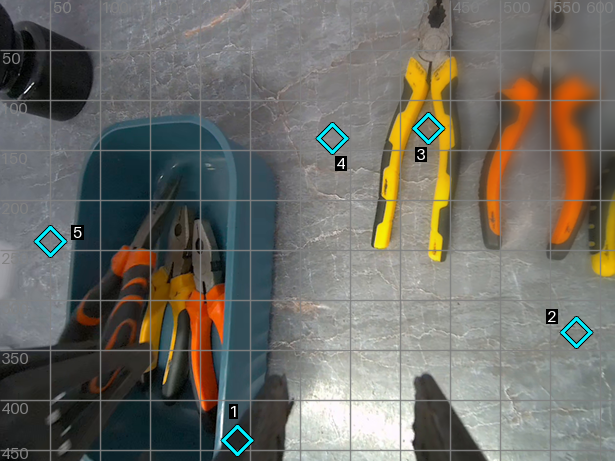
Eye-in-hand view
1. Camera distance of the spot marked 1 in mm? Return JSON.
{"answer_mm": 73}
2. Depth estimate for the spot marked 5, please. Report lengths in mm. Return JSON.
{"answer_mm": 436}
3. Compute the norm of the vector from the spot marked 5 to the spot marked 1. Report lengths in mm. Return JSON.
{"answer_mm": 467}
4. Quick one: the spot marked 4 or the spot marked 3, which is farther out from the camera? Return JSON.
{"answer": "spot marked 4"}
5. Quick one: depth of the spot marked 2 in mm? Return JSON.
{"answer_mm": 179}
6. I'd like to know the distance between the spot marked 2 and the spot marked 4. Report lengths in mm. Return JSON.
{"answer_mm": 202}
